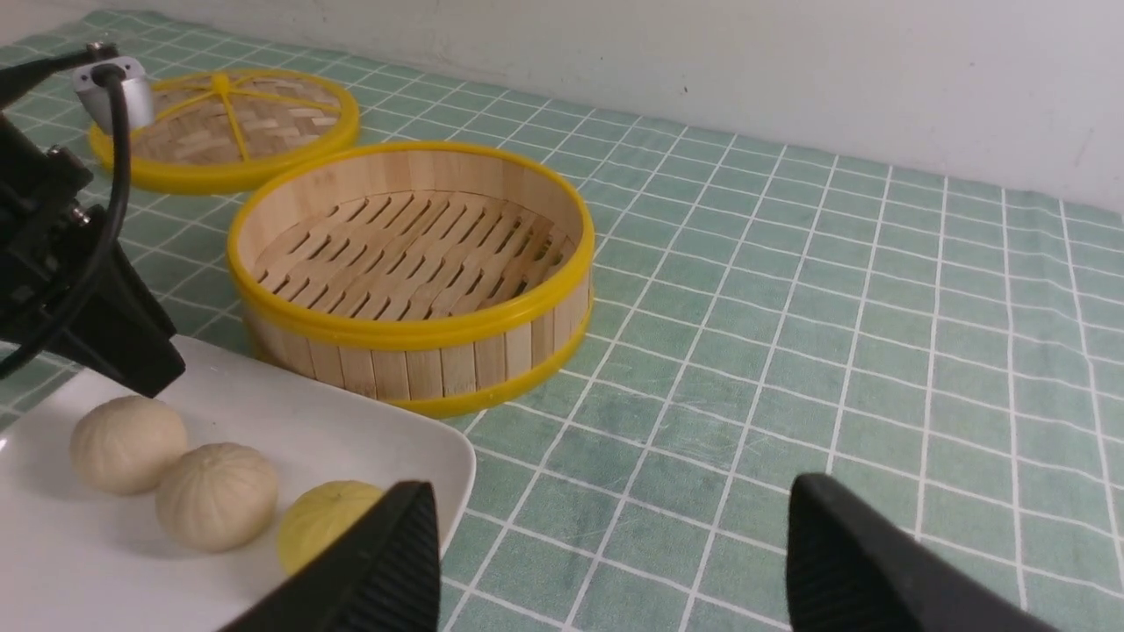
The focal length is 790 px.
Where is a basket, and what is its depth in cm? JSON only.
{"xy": [411, 247], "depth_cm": 54.6}
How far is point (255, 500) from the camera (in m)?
0.371
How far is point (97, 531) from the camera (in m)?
0.383
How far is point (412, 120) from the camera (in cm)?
76.7
